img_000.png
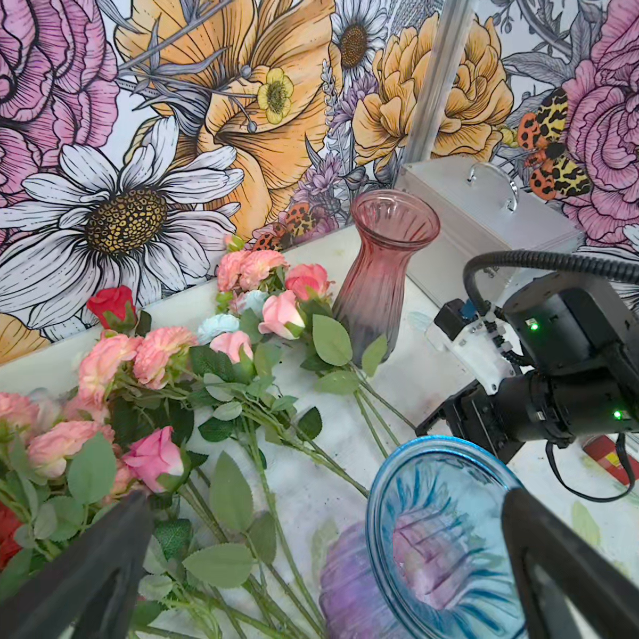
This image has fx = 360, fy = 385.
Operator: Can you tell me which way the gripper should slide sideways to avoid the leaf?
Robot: right
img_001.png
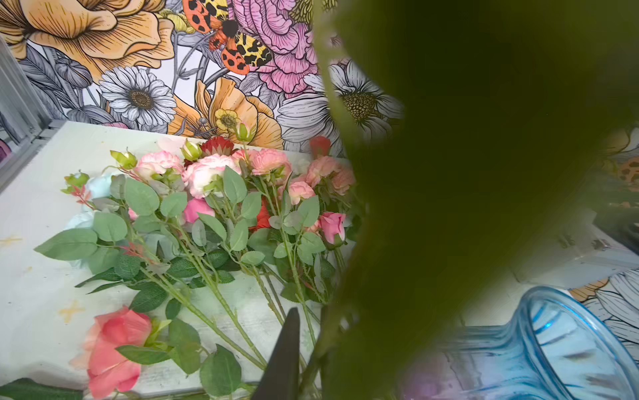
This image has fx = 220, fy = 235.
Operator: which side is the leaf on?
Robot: left
